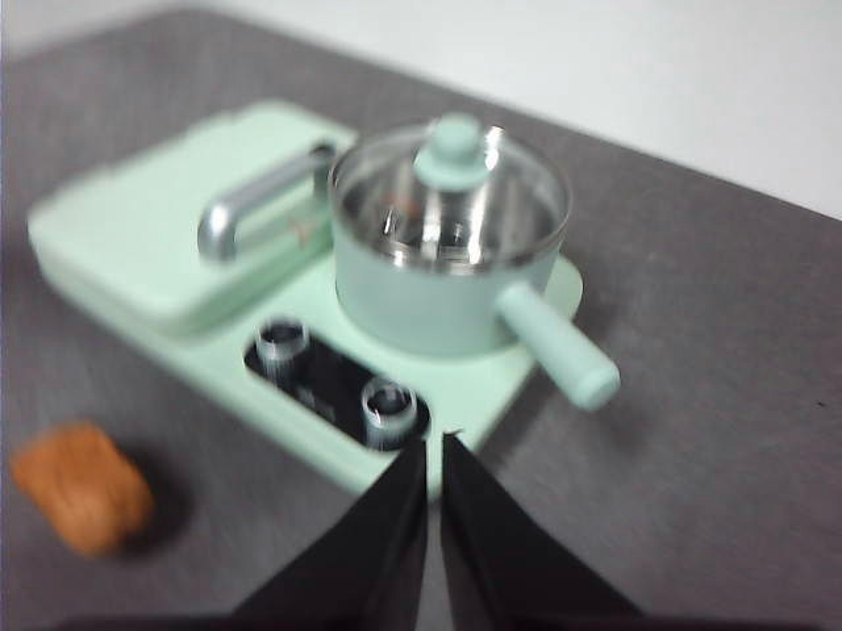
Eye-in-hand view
Please give the horizontal and the vertical move that line up the jaws with the lid located at column 449, row 196. Answer in a sentence.
You point straight at the lid located at column 449, row 196 after moving 0.4 inches right and 0.3 inches up.

Along the line the hand is pointing, how far ahead of the fingertips does the chrome handle located at column 224, row 213 lie? Answer in a sentence.
Ignoring sideways offset, the chrome handle located at column 224, row 213 is ahead of the fingertips along the tool axis by 10.8 inches.

how far ahead of the gripper tips is the lid located at column 449, row 196 along its axis
Answer in a sentence.
Looking down the gripper's axis, the fingertips are behind the lid located at column 449, row 196 by 10.3 inches.

